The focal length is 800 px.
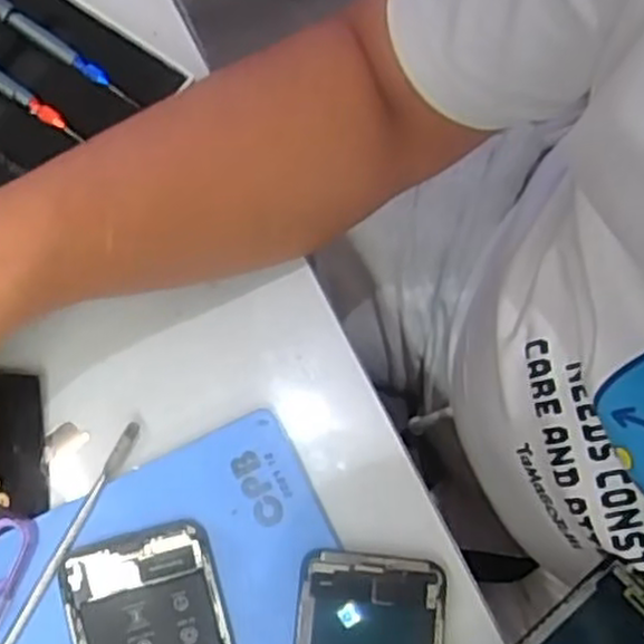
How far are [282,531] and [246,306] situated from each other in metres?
0.12

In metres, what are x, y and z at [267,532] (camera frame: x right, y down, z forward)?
(-0.027, 0.101, 0.378)

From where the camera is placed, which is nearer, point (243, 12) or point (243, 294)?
point (243, 294)

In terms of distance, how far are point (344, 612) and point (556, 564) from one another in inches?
6.79

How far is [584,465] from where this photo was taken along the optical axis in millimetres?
414

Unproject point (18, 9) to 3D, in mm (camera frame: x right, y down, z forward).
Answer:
(-162, -166, 423)

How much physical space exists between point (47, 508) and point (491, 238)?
333 mm

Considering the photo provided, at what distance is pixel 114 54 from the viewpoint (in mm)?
421

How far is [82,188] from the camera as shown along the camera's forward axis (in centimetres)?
30.9

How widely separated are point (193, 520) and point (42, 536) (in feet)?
0.23

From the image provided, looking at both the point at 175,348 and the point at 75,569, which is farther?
the point at 175,348

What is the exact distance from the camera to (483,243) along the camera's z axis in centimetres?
54.9

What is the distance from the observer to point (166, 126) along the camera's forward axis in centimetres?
34.4

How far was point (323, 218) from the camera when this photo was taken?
39.5 centimetres

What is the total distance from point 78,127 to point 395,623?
0.952 ft

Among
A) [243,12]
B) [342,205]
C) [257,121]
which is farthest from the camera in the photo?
[243,12]

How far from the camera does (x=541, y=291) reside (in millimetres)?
428

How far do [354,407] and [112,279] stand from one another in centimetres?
14.2

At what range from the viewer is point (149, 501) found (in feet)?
1.23

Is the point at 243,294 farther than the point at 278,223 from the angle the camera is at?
Yes

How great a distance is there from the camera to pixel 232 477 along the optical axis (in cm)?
38.4

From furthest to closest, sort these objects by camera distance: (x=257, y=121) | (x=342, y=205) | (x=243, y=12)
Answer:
(x=243, y=12), (x=342, y=205), (x=257, y=121)

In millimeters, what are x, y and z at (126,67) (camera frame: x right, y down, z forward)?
(-103, -132, 418)
